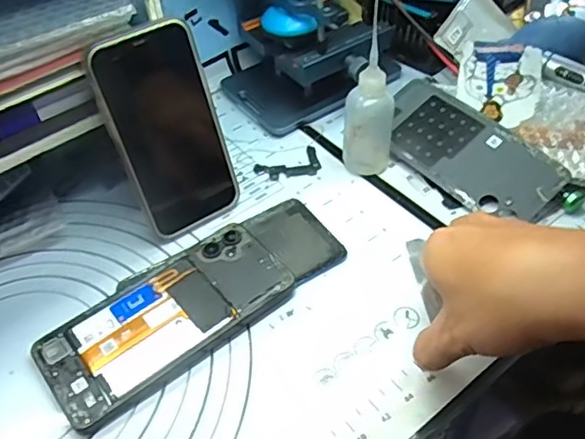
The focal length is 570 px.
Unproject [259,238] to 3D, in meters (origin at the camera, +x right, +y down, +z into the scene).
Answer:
(-0.024, 0.014, 0.423)

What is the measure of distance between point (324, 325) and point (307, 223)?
9.0cm

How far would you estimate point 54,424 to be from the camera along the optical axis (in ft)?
1.10

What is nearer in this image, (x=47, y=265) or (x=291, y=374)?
(x=291, y=374)

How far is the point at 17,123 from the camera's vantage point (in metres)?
0.37

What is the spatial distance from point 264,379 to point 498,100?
30.7 cm

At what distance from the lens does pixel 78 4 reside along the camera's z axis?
363 millimetres

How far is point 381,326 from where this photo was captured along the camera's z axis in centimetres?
38.0

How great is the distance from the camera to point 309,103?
1.778ft

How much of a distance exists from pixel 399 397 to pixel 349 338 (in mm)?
49

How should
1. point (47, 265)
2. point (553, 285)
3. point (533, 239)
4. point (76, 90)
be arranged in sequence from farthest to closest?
point (47, 265), point (76, 90), point (533, 239), point (553, 285)

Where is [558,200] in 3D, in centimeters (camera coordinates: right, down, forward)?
(20.6, -1.5, 44.4)

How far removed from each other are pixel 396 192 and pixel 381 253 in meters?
0.07

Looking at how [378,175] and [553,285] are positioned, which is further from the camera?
[378,175]

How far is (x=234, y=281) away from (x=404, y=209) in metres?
0.15

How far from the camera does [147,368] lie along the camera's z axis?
353 mm

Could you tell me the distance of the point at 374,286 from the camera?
40.2 centimetres

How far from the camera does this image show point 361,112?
0.44 metres

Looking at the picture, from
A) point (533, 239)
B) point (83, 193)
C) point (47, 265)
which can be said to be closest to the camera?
point (533, 239)

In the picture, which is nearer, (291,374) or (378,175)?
(291,374)

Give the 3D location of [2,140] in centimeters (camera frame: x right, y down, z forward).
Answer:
(-18.8, -5.2, 37.1)

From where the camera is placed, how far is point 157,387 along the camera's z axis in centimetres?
35.6

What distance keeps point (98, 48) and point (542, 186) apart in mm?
332
